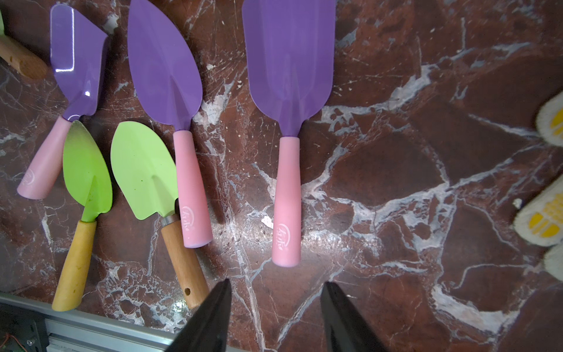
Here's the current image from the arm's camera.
Prompt: Teleop here — fingers closer to the brown wooden handle @ (183, 258) or the narrow blade @ (79, 70)?
Response: the brown wooden handle

Prompt: Teleop here — fingers closer to the square blade @ (289, 60) or the pointed blade @ (161, 60)?
Response: the square blade

Prompt: How far does the TCP still need to travel forward to reach the level of the yellow handle @ (77, 264)?
Response: 4.0 inches

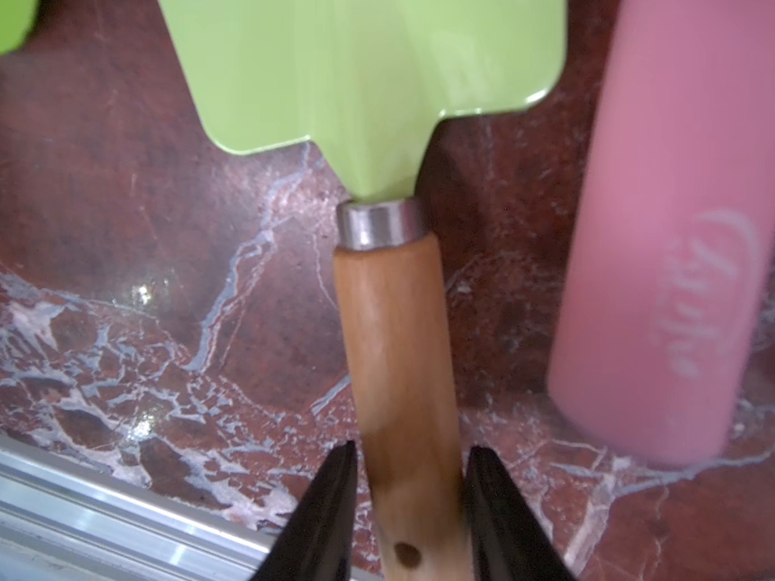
Prompt: How far does the TCP still need to travel forward to reach the level of the green shovel @ (367, 22)?
Response: 0.6 inches

